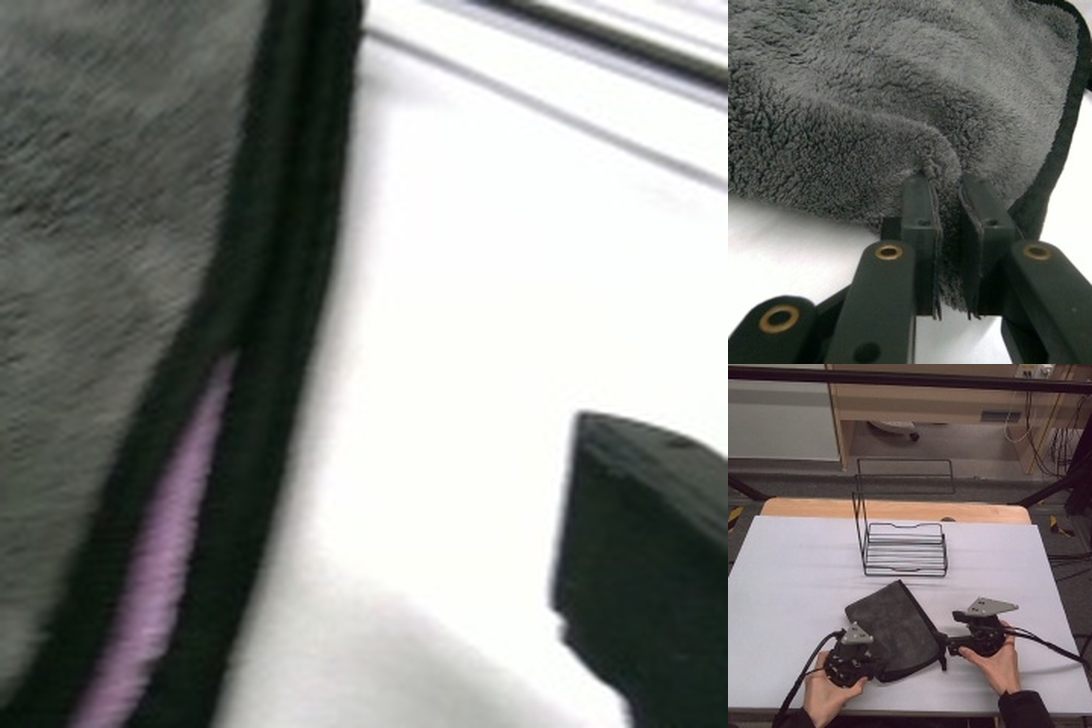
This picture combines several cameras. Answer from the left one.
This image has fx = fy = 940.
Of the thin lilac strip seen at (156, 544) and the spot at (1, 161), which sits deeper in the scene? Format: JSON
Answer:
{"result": "spot at (1, 161)"}
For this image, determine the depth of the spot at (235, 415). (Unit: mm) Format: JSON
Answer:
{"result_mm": 148}
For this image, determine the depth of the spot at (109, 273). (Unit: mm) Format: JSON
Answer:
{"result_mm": 160}
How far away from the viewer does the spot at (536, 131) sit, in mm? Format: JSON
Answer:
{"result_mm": 210}
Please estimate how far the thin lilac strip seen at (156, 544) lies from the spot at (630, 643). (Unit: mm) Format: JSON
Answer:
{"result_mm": 66}
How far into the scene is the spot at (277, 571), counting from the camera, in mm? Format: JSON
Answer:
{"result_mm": 144}
